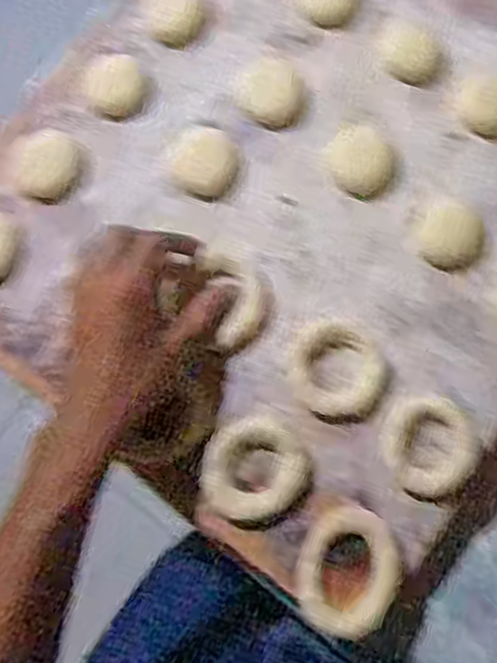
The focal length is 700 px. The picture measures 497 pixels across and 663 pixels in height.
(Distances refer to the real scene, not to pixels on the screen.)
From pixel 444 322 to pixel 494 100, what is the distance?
171 millimetres

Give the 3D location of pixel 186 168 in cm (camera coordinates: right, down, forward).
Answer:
(-4.5, -12.0, 50.6)

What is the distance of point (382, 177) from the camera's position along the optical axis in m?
0.489

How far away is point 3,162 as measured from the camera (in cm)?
54.2

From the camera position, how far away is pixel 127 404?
44.5cm

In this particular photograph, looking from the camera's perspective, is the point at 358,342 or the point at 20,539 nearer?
the point at 20,539

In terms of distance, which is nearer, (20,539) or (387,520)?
(20,539)

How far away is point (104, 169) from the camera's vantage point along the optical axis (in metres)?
0.514

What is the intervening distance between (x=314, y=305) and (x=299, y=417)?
7.5 centimetres

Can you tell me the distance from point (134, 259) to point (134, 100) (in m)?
0.141

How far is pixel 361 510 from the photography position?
0.470 m

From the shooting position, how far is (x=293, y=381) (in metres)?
0.482

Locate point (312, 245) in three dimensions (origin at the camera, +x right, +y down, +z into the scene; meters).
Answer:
(0.046, -0.062, 0.489)

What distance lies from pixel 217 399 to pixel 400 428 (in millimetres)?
124

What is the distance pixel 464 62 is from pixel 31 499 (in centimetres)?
40.9

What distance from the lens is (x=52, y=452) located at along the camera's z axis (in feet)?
1.411

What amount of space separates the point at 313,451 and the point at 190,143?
0.235 m

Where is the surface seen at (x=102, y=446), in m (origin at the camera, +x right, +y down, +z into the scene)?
(-0.083, 0.064, 0.440)

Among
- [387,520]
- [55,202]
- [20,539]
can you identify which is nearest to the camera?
[20,539]

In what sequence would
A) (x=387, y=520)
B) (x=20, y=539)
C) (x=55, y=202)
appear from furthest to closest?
(x=55, y=202), (x=387, y=520), (x=20, y=539)

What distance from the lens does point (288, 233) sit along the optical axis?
49.1 centimetres

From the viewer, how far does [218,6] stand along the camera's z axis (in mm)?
518
